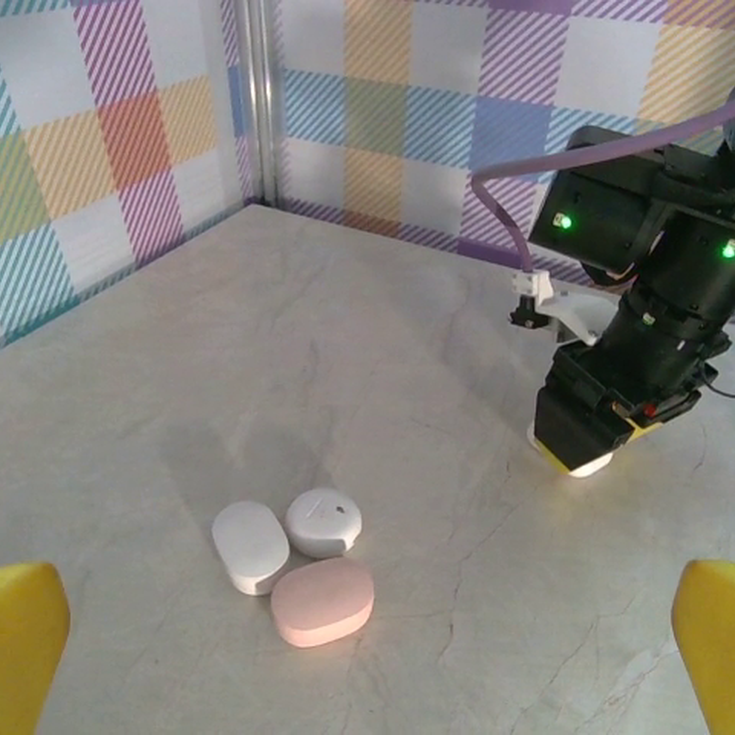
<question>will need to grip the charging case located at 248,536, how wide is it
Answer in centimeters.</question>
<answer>Close to 3.9 cm.</answer>
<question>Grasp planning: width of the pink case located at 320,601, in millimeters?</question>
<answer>I'd estimate 57 mm.</answer>
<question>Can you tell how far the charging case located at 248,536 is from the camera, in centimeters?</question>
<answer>36.6 cm, roughly.</answer>
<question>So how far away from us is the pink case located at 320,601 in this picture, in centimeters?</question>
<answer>I'd estimate 33.4 cm.</answer>
